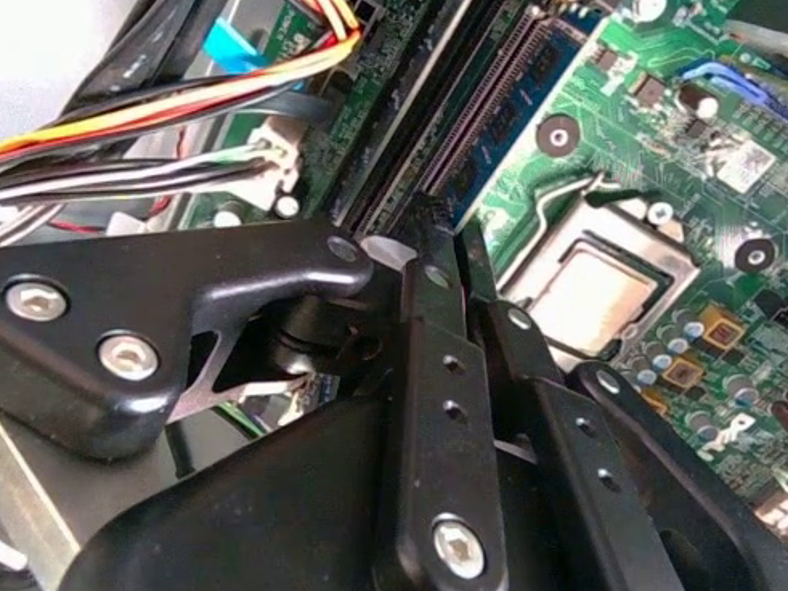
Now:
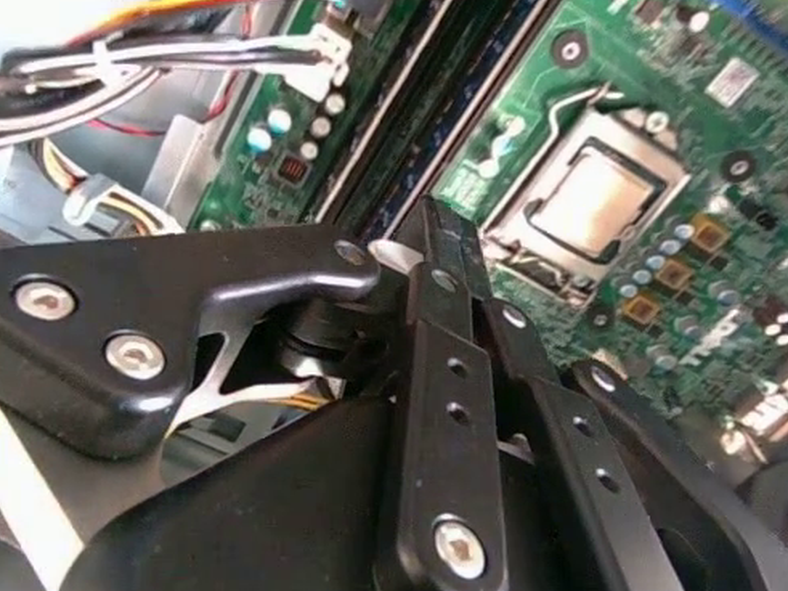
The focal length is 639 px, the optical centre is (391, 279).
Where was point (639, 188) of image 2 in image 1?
[641, 284]
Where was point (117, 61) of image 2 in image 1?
[6, 200]
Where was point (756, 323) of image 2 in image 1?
[777, 419]
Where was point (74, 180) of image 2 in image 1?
out of view
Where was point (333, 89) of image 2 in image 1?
[282, 194]
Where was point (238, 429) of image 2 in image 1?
hidden
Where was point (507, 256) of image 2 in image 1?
hidden
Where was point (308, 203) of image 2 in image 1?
hidden
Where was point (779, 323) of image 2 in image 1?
out of view
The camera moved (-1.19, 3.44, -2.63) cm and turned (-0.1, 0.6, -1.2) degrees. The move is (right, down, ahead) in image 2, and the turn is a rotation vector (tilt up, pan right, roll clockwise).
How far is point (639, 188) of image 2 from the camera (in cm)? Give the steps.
Match in image 1: (641, 284)
Lens distortion: small
Without the rotation = (641, 284) rotated by (0.1, -0.6, 1.2) degrees = (633, 288)
Parallax in y = 288 − 188 = 100 px
Pixels from centre = 288 − 279 = 9 px
Depth = (focal length × move down − pixels from centre × move ahead) ÷ parallax = (639 × 3.44 − 9 × (-2.63)) ÷ 100 = (2198.16 − (-23.67)) ÷ 100 = 2221.83 ÷ 100 = 22.2 cm
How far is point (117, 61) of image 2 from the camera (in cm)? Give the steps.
Match in image 1: (6, 200)
Lens distortion: small
Without the rotation = (6, 200) rotated by (0.1, -0.6, 1.2) degrees = (-2, 190)
Parallax in y = 190 − 61 = 129 px
Pixels from centre = 190 − 279 = -89 px
Depth = (focal length × move down − pixels from centre × move ahead) ÷ parallax = (639 × 3.44 − (-89) × (-2.63)) ÷ 129 = (2198.16 − 234.07) ÷ 129 = 1964.09 ÷ 129 = 15.2 cm
